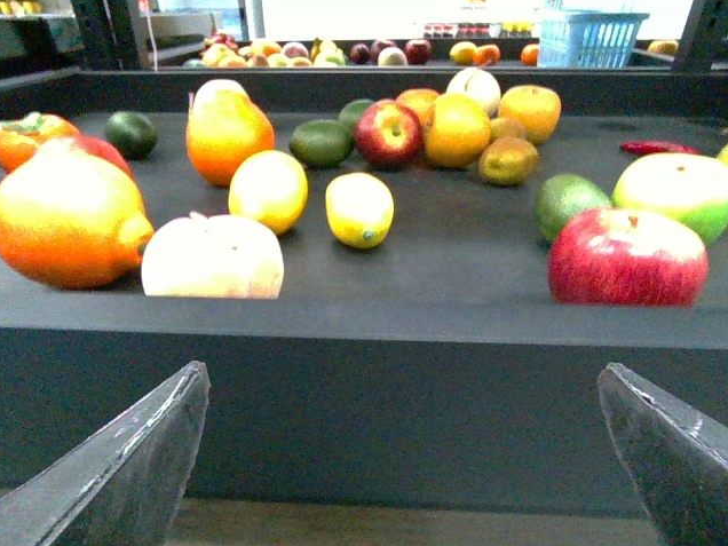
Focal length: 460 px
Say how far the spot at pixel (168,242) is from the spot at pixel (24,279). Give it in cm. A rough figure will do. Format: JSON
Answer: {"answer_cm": 13}
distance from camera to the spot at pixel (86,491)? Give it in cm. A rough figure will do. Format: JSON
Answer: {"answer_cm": 6}
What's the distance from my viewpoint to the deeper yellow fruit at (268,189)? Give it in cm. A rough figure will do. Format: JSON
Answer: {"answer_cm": 38}
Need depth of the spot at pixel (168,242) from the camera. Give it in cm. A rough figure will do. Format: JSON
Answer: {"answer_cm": 25}
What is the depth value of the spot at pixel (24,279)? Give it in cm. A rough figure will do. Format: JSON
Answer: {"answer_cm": 30}
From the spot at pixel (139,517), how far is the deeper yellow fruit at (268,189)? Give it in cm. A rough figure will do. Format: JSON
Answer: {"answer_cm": 32}
